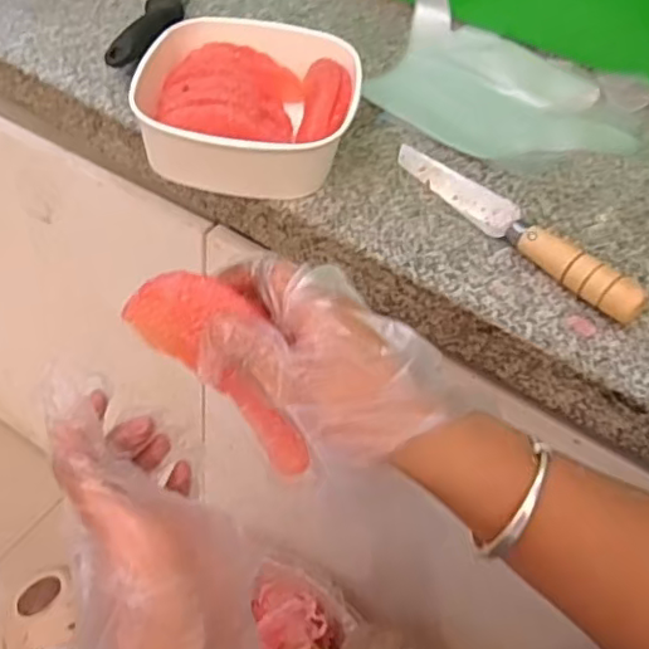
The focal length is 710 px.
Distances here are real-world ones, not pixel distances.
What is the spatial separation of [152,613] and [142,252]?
43.6 centimetres

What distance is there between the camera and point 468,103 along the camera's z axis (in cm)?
61.8

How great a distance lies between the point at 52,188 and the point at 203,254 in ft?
0.617

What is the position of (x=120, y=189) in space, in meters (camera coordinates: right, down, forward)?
(-0.183, -0.122, 0.611)

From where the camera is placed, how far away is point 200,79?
21.10 inches

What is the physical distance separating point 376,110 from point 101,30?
27.2 centimetres

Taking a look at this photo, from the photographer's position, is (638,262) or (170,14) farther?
(170,14)

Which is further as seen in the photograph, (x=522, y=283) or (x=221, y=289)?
(x=522, y=283)

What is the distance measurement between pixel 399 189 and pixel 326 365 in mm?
268

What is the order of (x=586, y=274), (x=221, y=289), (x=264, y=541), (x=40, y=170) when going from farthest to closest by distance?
(x=264, y=541) > (x=40, y=170) > (x=586, y=274) > (x=221, y=289)

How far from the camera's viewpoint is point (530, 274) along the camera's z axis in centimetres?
50.0

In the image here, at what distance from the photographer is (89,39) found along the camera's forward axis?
2.056 ft

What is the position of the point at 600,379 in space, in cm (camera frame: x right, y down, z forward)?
(16.3, 3.1, 45.2)

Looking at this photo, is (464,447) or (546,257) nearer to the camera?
(464,447)

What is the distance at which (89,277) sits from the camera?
71.0 centimetres

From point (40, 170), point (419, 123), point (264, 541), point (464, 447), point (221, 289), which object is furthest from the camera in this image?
point (264, 541)

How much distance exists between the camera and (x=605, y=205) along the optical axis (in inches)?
21.86

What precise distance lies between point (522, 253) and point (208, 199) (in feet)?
0.781

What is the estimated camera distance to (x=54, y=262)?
733mm

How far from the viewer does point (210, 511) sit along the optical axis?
32.7 centimetres

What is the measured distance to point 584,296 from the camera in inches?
18.93

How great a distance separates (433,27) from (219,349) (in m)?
0.489

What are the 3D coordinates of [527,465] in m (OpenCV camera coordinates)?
(0.084, 0.058, 0.316)
